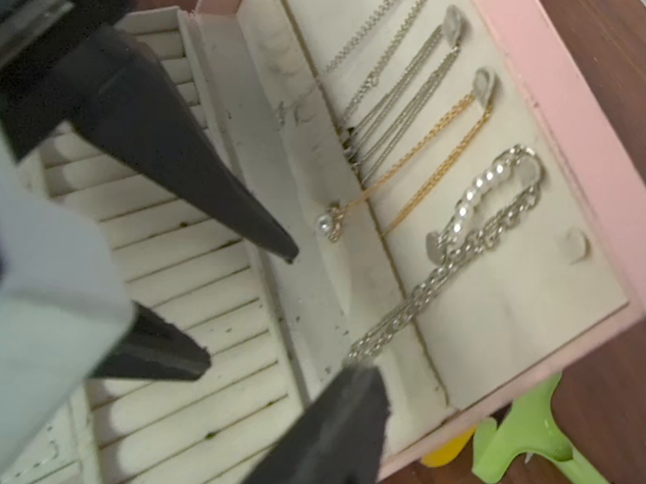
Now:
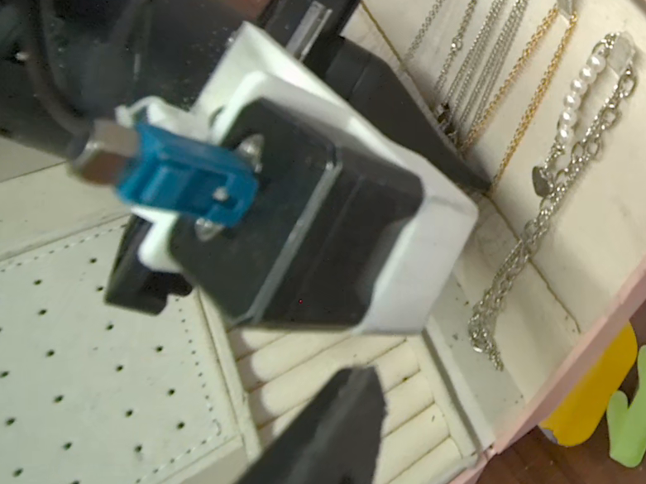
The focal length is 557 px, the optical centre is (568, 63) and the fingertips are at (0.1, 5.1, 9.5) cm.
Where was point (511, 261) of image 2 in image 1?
[395, 315]
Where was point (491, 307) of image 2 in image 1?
[370, 349]
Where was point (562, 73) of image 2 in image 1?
[469, 157]
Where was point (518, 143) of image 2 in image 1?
[419, 202]
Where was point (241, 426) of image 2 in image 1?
[81, 450]
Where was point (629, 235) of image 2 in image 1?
[508, 335]
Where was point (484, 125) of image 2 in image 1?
[388, 175]
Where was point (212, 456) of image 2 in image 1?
[46, 480]
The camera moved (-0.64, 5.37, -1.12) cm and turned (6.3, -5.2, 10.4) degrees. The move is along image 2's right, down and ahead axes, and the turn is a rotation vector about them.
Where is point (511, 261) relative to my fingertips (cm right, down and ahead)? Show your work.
In image 1: (395, 315)
Lens distortion: small
Without the rotation = (395, 315) rotated by (-6.3, 5.2, -10.4) degrees = (495, 411)
Parallax in y = 411 - 261 = 150 px
Pixels from centre = 411 - 63 = 348 px
Depth = (focal length · move down - pixels from centre · move ahead) / parallax = (557 · 5.37 - 348 · (-1.12)) / 150 = (2991.09 - (-389.76)) / 150 = 3380.85 / 150 = 22.5 cm
Right of the camera ≈ -2.3 cm
Down from the camera ≈ 7.5 cm
From the fingertips = (right, down, depth) - fingertips = (-2.3, 7.5, 22.5) - (0.1, 5.1, 9.5) = (-2.4, 2.4, 13.0) cm
Between the fingers? no
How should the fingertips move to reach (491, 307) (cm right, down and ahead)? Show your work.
In image 1: (370, 349)
Lens distortion: small
Without the rotation = (370, 349) rotated by (-6.3, 5.2, -10.4) degrees = (476, 452)
Parallax in y = 452 - 307 = 145 px
Pixels from centre = 452 - 63 = 389 px
Depth = (focal length · move down - pixels from centre · move ahead) / parallax = (557 · 5.37 - 389 · (-1.12)) / 145 = (2991.09 - (-435.68)) / 145 = 3426.77 / 145 = 23.6 cm
Right of the camera ≈ -3.3 cm
Down from the camera ≈ 9.7 cm
From the fingertips = (right, down, depth) - fingertips = (-3.3, 9.7, 23.6) - (0.1, 5.1, 9.5) = (-3.4, 4.6, 14.1) cm
Between the fingers? no
